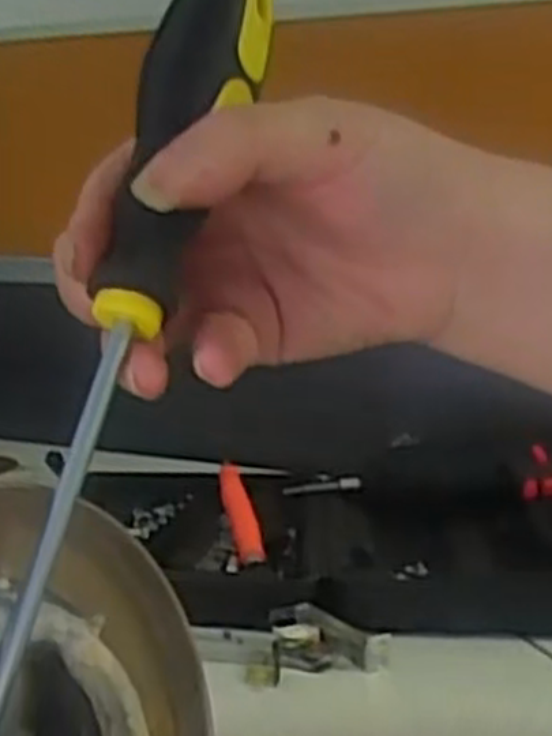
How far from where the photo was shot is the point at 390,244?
0.292 metres

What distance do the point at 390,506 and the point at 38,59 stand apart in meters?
0.498

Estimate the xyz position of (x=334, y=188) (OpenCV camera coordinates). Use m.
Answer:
(0.015, -0.045, 0.277)

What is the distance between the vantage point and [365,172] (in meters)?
0.278

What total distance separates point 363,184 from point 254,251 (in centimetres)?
4.3

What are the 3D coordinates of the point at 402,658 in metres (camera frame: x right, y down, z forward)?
(0.061, 0.141, 0.522)

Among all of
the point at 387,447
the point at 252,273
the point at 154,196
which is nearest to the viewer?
the point at 154,196

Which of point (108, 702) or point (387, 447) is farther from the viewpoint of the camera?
point (387, 447)

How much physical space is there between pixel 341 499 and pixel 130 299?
45.0 centimetres

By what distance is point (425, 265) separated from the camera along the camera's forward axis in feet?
0.975

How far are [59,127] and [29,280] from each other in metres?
0.140

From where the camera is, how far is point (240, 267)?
0.305 metres

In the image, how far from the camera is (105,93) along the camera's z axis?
92.6cm

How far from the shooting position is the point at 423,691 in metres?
0.494

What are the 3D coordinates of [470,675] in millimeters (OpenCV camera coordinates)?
(93, 146, 514)

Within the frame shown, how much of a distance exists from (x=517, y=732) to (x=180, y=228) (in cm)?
29.6

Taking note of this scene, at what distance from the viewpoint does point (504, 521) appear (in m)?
0.672

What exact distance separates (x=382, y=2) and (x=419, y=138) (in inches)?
21.11

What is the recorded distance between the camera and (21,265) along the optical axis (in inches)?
36.73

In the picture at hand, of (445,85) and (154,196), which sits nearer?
(154,196)

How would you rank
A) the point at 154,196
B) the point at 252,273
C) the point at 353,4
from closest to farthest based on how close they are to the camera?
the point at 154,196 < the point at 252,273 < the point at 353,4

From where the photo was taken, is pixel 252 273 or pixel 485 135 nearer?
pixel 252 273

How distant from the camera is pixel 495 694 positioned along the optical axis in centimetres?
49.4
